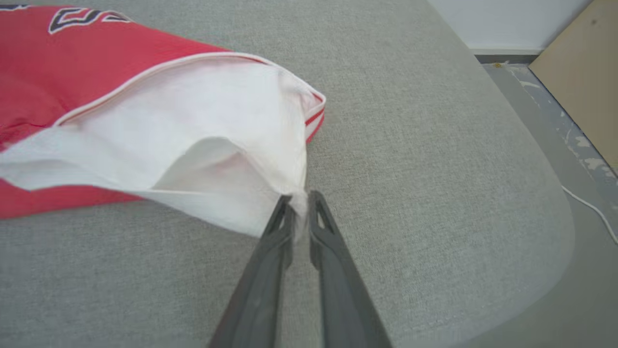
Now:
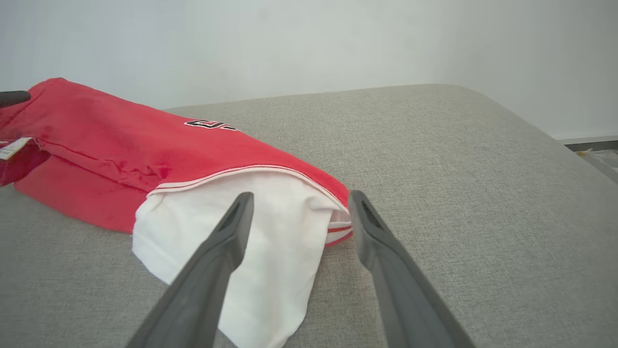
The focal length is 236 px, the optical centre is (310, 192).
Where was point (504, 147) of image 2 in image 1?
[406, 43]
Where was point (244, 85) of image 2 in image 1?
out of view
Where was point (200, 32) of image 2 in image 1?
out of view
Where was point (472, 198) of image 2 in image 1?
[356, 96]
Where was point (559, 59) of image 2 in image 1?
out of view
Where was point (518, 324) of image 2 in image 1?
[364, 207]
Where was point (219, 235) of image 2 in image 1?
on the gripper
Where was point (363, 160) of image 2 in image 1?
[252, 49]
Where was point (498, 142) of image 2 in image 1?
[402, 38]
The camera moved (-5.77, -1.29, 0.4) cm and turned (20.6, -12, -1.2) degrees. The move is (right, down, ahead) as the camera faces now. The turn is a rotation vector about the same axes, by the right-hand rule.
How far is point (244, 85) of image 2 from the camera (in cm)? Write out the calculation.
Match in image 1: out of view, so can't triangulate
Depth: about 57.6 cm
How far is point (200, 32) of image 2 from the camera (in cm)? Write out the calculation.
Match in image 1: out of view, so can't triangulate
Depth: about 49.8 cm
